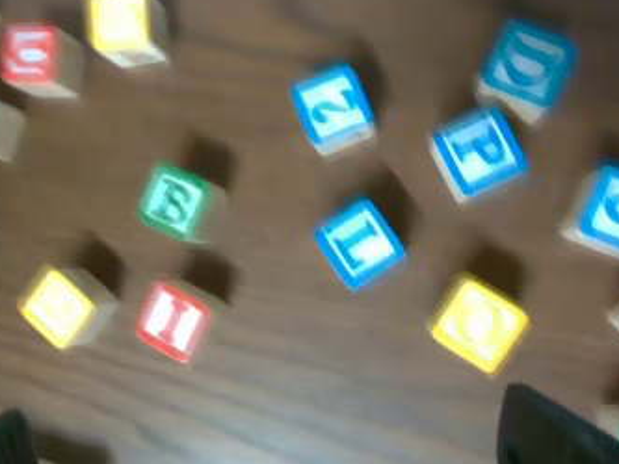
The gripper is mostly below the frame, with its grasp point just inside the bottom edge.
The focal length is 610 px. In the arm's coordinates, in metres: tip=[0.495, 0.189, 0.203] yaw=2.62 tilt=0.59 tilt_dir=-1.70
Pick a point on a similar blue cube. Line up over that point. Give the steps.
Similar blue cube: at (359, 244)
Going straight down, the gripper lands at: (355, 349)
Gap right in the image ≈ 0.006 m
Gap up in the image ≈ 0.048 m
Image right, in the arm's axes = (cos(yaw), sin(yaw)) = (cos(2.62), sin(2.62)) = (-0.867, 0.498)
Image up, in the arm's axes = (-sin(yaw), cos(yaw)) = (-0.498, -0.867)
Move = gap right × image right + gap up × image up = 0.006 × (-0.867, 0.498) + 0.048 × (-0.498, -0.867) = (-0.029, -0.039) m
New position = tip + move = (0.495, 0.189) + (-0.029, -0.039) = (0.466, 0.150) m
Length of the move = √((-0.029)² + (-0.039)²) = 0.049 m
Lined up to begin with (within 0.02 m)? 0.049 ≥ 0.02, so no
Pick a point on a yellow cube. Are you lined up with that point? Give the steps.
Yellow cube: at (480, 323)
Going straight down, the gripper lands at: (355, 349)
Gap right in the image ≈ 0.055 m
Gap up in the image ≈ 0.014 m
Image right, in the arm's axes = (cos(yaw), sin(yaw)) = (cos(2.62), sin(2.62)) = (-0.867, 0.498)
Image up, in the arm's axes = (-sin(yaw), cos(yaw)) = (-0.498, -0.867)
Move = gap right × image right + gap up × image up = 0.055 × (-0.867, 0.498) + 0.014 × (-0.498, -0.867) = (-0.055, 0.015) m
New position = tip + move = (0.495, 0.189) + (-0.055, 0.015) = (0.440, 0.204) m
Length of the move = √((-0.055)² + 0.015²) = 0.057 m
Lined up (within 0.02 m)? 0.057 ≥ 0.02, so no
